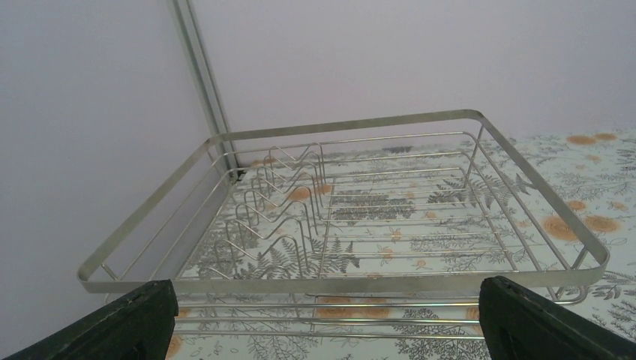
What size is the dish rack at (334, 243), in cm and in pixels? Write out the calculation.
True span ≈ 40.4 cm
Opposite edges: (121, 225), (583, 225)
Span in pixels = 583 - 121 = 462 px
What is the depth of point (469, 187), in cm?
48.5
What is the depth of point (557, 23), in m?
0.500
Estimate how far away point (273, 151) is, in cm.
67.7
